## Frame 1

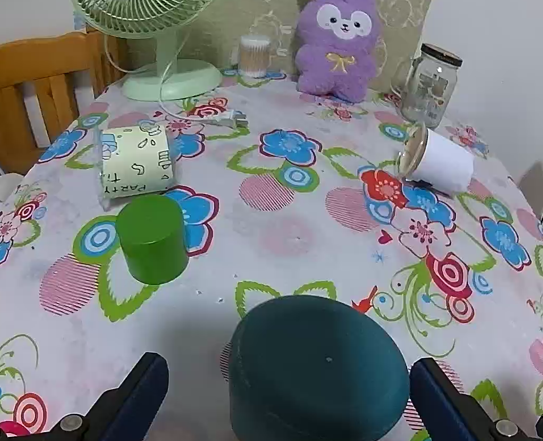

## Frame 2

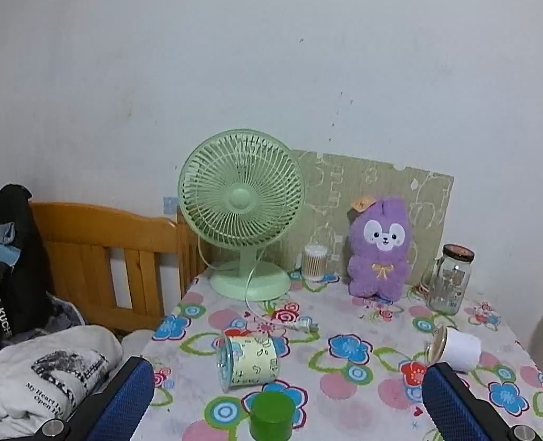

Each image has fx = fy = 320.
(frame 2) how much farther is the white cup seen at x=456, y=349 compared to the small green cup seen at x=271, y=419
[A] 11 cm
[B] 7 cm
A
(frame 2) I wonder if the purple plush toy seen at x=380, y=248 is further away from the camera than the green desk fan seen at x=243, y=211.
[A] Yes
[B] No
A
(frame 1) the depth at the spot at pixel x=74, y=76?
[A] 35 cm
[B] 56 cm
B
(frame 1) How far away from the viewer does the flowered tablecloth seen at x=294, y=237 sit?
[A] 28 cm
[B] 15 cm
A
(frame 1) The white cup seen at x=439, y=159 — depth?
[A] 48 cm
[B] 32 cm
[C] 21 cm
B
